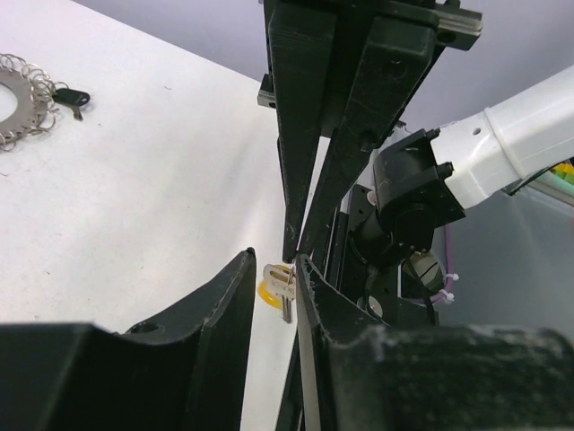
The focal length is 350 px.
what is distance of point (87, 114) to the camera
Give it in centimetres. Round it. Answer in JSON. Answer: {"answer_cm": 41}
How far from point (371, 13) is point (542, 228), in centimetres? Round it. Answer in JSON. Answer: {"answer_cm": 62}
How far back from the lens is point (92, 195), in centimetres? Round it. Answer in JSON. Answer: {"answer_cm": 35}
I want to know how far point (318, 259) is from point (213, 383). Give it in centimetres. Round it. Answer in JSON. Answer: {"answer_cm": 33}
